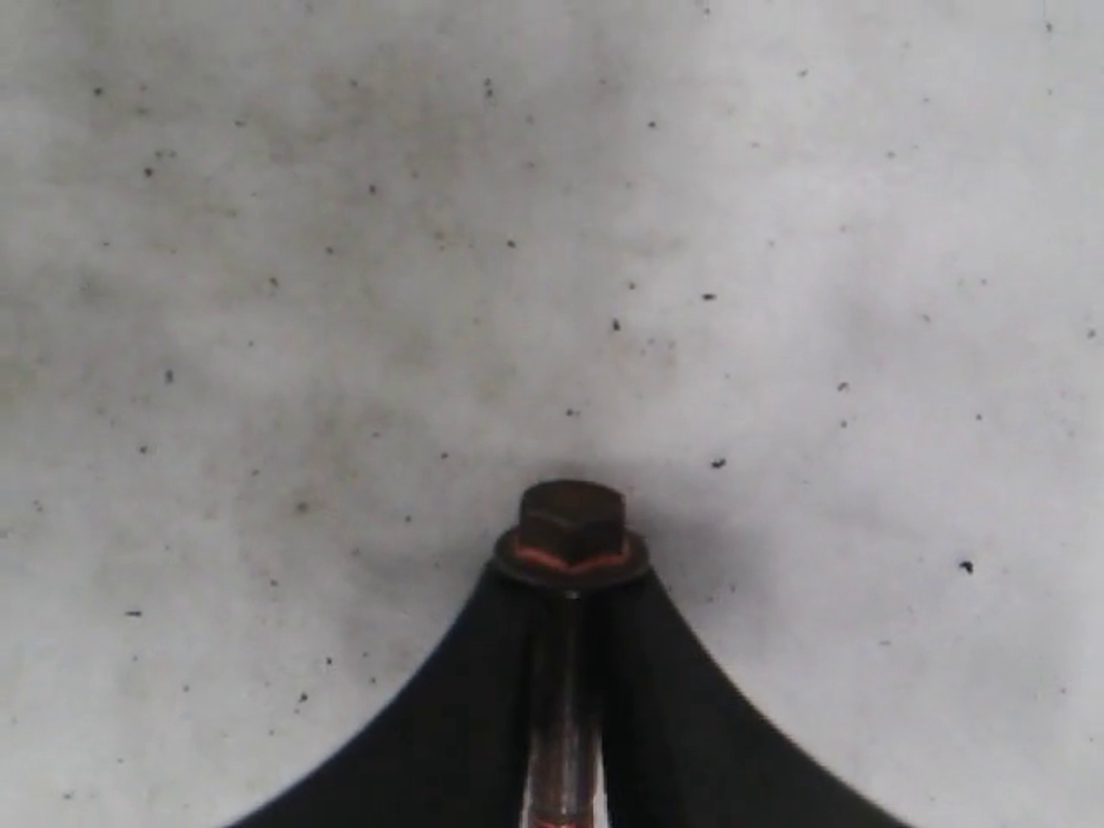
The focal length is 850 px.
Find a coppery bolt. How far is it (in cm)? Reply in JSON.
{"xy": [573, 518], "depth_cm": 10.9}
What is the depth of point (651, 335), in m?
0.12
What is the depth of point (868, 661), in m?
0.14
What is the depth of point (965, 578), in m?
0.13
